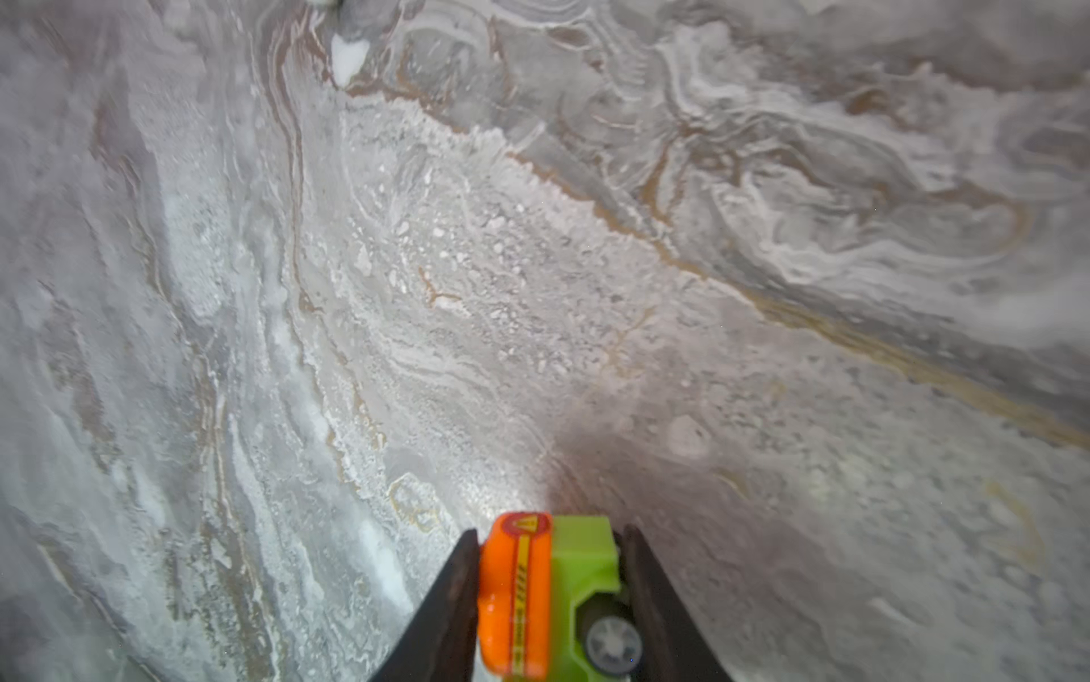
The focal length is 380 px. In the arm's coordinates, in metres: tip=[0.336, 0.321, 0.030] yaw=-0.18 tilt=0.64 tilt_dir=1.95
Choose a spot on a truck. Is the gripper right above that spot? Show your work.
Truck: pixel (549, 589)
Spot straight below the gripper: (548, 553)
Gap right in the image ≈ 0.005 m
Gap up in the image ≈ 0.000 m
Image right, in the arm's axes = (cos(yaw), sin(yaw)) = (cos(-0.18), sin(-0.18)) = (0.984, -0.179)
Image up, in the arm's axes = (-sin(yaw), cos(yaw)) = (0.179, 0.984)
Move = gap right * image right + gap up * image up = 0.005 * (0.984, -0.179) + 0.000 * (0.179, 0.984) = (0.005, -0.001) m
New position = tip + move = (0.336, 0.321) + (0.005, -0.001) = (0.341, 0.320) m
Distance to move = sqrt(0.005^2 + (-0.001)^2) = 0.005 m
Lined up (within 0.02 m)? 0.005 < 0.02, so yes
